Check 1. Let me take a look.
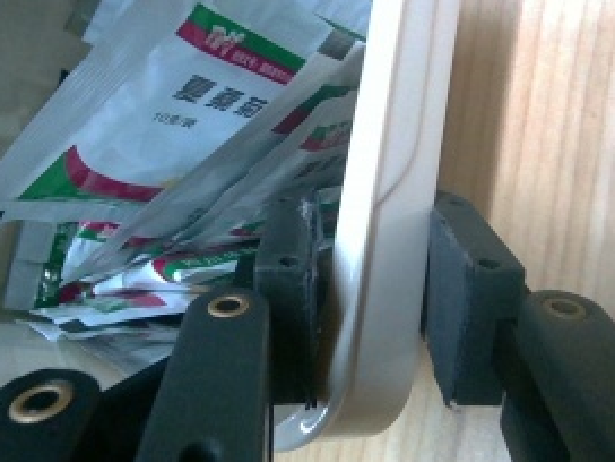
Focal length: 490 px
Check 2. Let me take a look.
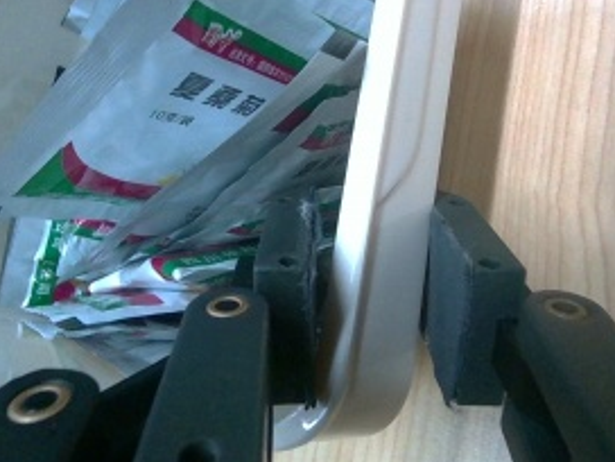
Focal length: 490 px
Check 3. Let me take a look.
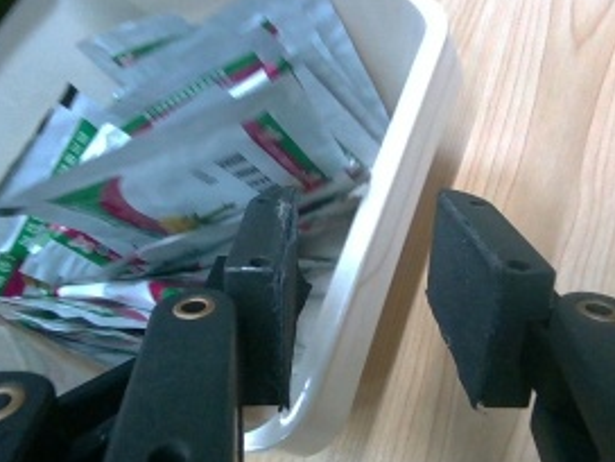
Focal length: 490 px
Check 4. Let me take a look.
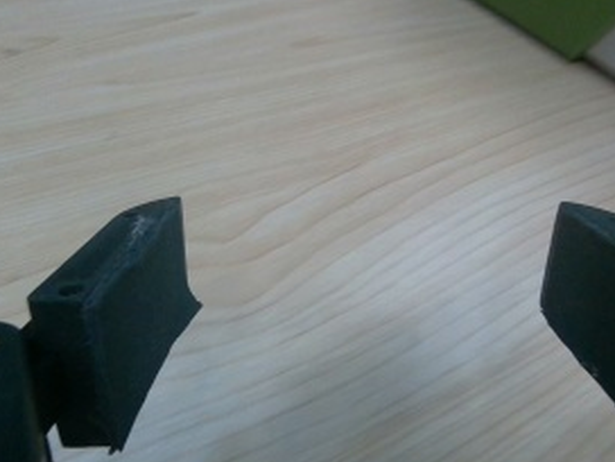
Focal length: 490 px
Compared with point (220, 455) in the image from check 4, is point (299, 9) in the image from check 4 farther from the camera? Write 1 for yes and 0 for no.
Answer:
1
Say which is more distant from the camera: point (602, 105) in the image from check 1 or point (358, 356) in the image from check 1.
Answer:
Point (602, 105) in the image from check 1
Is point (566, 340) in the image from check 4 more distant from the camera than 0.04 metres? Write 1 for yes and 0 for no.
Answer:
1
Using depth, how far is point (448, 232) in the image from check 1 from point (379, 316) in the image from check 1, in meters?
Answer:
Approx. 0.02 metres
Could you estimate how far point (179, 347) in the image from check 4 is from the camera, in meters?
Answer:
Approx. 0.14 metres
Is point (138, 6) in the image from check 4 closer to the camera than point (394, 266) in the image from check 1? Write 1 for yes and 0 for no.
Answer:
0
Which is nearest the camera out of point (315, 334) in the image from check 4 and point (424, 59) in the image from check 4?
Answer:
Point (315, 334) in the image from check 4
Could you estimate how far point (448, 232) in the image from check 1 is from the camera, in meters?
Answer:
Approx. 0.08 metres
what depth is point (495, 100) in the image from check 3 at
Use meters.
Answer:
Approx. 0.18 metres
